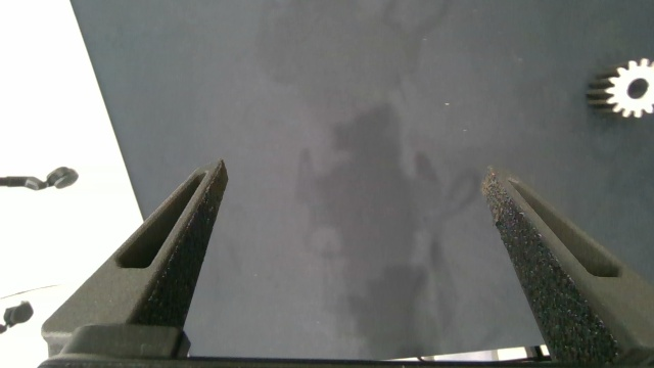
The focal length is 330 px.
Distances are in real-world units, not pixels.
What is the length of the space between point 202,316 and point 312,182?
0.659 ft

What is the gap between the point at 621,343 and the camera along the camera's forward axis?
6.4 cm

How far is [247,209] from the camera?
0.336 meters

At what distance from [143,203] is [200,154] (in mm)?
87

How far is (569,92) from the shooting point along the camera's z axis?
0.908 ft

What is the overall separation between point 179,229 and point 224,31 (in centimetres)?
26.6

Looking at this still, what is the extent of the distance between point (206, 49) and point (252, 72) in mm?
48

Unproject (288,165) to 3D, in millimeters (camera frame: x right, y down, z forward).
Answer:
(-37, -18, 321)

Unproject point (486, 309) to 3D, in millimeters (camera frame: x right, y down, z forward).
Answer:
(159, 125, 327)

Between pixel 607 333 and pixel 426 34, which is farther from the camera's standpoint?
pixel 426 34

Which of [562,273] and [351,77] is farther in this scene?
[351,77]

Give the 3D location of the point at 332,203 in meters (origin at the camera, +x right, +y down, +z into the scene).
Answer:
(0.006, 0.020, 0.324)

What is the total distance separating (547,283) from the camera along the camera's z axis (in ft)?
0.282

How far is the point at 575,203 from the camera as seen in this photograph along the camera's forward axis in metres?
0.296

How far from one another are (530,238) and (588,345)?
2.9cm

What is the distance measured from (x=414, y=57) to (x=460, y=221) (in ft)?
0.510

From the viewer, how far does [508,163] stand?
296mm

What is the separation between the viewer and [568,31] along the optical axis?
267mm

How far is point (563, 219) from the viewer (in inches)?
3.77

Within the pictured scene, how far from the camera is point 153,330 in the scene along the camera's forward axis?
0.061 meters
